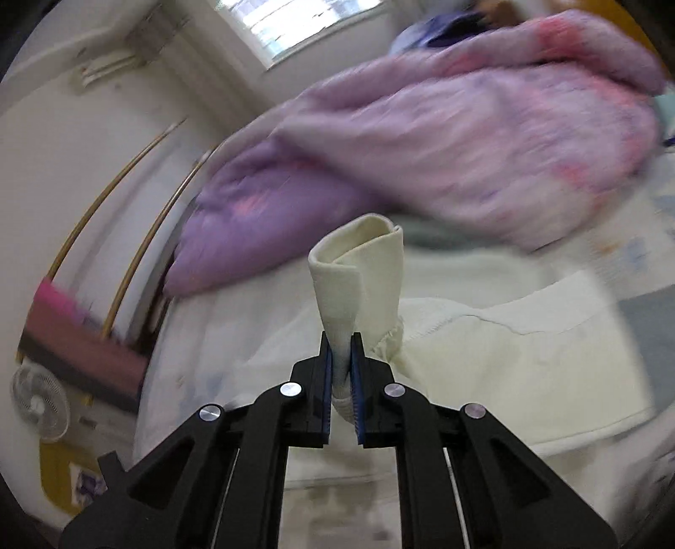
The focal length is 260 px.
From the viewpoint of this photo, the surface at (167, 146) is 1.88 meters away.
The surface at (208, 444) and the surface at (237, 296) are 0.54 meters apart.
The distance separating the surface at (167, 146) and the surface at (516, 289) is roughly 2.75 meters.
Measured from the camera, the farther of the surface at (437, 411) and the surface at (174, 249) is the surface at (174, 249).
